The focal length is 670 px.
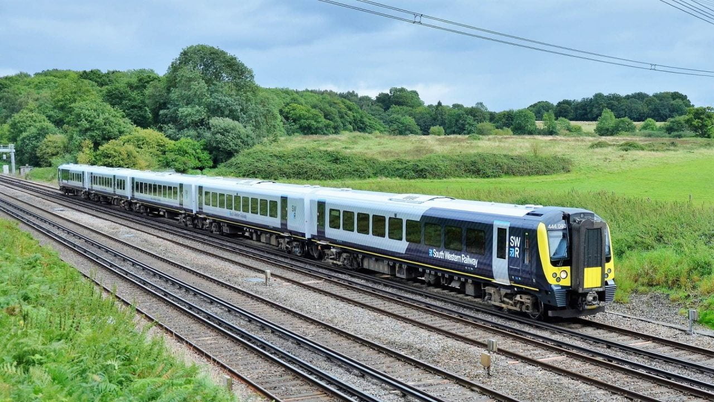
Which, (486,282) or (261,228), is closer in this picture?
(486,282)

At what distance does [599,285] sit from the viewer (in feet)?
53.0

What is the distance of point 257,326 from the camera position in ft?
53.3

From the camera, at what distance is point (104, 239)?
32500 millimetres

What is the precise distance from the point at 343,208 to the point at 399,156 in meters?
35.4

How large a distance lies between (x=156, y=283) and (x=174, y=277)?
0.92 metres

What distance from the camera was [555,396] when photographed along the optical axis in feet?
36.7

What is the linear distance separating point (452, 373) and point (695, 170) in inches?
1579

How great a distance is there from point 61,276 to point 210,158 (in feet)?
163

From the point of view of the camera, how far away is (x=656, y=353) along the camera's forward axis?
1338 cm

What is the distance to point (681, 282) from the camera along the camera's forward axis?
19.0 metres

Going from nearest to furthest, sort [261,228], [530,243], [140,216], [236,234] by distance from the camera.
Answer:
[530,243], [261,228], [236,234], [140,216]

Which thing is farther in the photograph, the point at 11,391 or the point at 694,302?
the point at 694,302

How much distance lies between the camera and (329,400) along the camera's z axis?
37.0 ft

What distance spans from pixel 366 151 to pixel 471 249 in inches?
1807

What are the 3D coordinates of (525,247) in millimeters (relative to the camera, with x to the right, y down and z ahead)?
(4111, 1135, 16234)

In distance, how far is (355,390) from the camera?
11.4 m

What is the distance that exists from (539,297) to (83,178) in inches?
1940

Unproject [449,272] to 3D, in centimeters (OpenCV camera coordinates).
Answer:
(263, 202, 1897)

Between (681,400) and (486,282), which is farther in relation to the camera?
(486,282)

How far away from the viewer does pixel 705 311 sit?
54.8 feet

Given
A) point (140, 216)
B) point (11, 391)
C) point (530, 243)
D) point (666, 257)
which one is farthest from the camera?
point (140, 216)

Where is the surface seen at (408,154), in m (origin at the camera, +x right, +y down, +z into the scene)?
(4.58, -4.08, 59.12)
